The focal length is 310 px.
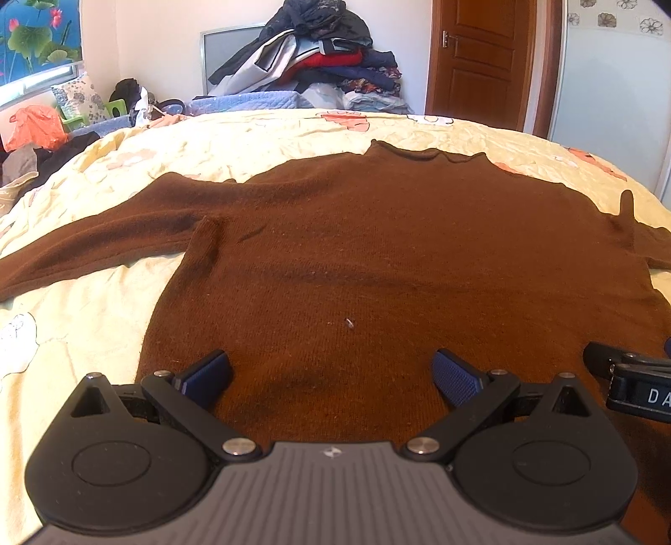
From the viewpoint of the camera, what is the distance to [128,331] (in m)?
0.16

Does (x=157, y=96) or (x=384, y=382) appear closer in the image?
(x=384, y=382)

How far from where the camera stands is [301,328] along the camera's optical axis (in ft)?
0.54

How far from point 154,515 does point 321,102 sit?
6.704ft

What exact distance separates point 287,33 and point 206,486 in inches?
82.11

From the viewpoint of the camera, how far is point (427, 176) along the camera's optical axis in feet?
1.08

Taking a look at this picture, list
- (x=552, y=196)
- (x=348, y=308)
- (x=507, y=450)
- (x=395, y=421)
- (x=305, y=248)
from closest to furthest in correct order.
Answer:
(x=507, y=450), (x=395, y=421), (x=348, y=308), (x=305, y=248), (x=552, y=196)

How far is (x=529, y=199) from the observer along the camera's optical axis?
29.7 centimetres

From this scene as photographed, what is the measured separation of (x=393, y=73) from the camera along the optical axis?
5.984 ft

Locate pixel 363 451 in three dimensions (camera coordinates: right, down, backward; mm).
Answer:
(7, 36, -59)

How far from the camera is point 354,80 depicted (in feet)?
5.65

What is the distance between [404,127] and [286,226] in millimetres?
404

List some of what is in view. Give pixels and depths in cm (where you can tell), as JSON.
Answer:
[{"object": "wooden door", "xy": [478, 59], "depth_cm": 183.4}, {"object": "yellow patterned bedspread", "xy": [84, 327], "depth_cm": 15.6}, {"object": "brown knit sweater", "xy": [378, 252], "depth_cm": 21.5}, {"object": "orange bag", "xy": [36, 126]}]

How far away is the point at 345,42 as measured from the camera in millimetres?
1494

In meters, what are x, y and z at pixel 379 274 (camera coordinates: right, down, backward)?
(0.030, -0.003, -0.196)

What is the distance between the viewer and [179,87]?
213.2 cm

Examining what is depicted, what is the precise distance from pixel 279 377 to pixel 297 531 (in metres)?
0.10

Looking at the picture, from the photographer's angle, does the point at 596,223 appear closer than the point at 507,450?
No
